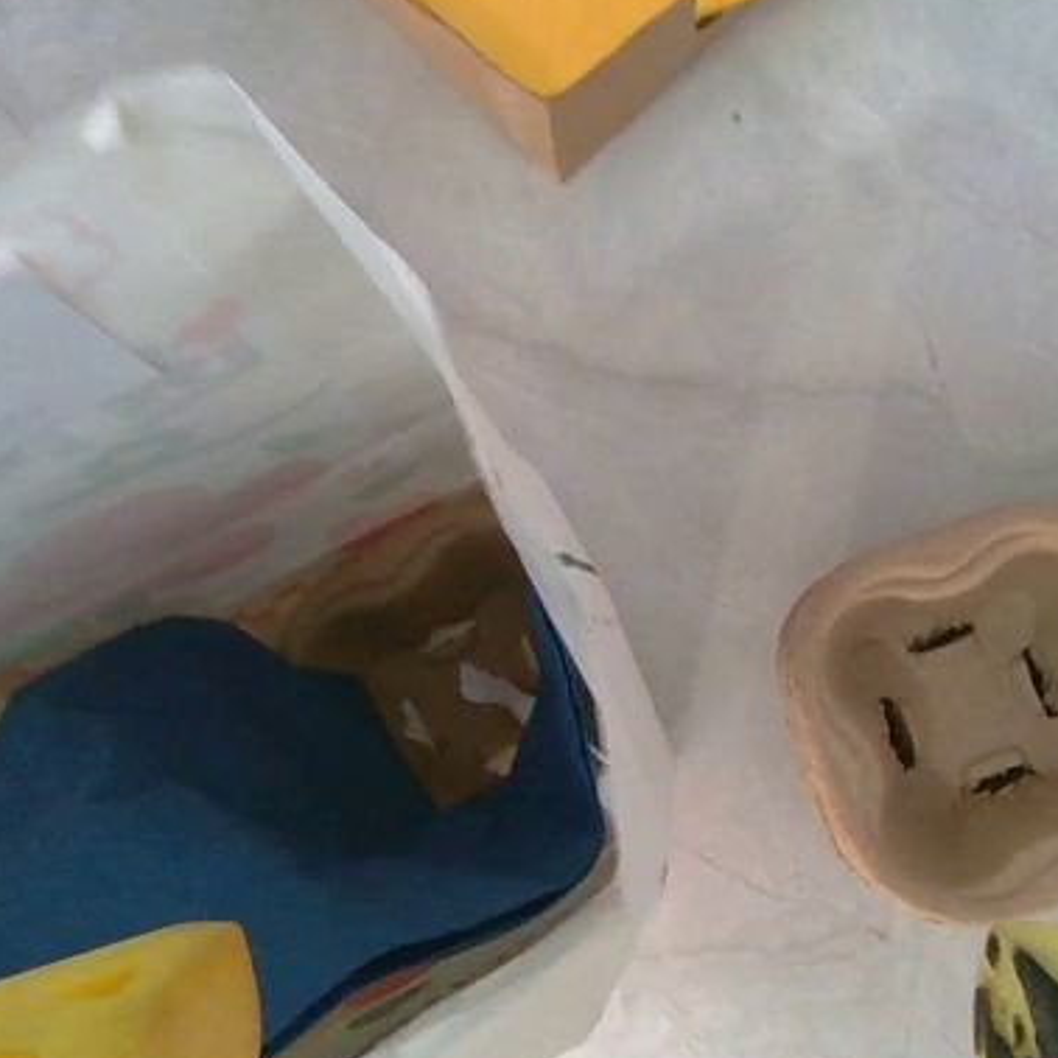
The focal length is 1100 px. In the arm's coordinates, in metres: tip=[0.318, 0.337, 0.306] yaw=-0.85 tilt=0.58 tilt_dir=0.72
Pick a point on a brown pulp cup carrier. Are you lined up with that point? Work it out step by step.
Brown pulp cup carrier: at (1031, 689)
Spot straight below the gripper: (610, 773)
Error right in the image ≈ 0.127 m
Error up in the image ≈ 0.027 m
Image right, in the arm's axes = (cos(yaw), sin(yaw)) = (cos(-0.85), sin(-0.85)) = (0.660, -0.751)
Image up, in the arm's axes = (-sin(yaw), cos(yaw)) = (0.751, 0.660)
Move = error right * image right + error up * image up = 0.127 * (0.660, -0.751) + 0.027 * (0.751, 0.660) = (0.104, -0.078) m
Goal = tip + move = (0.318, 0.337) + (0.104, -0.078) = (0.422, 0.259) m
Distance to move = sqrt(0.104^2 + (-0.078)^2) = 0.130 m
Lined up (within 0.02 m)? 0.130 >= 0.02, so no
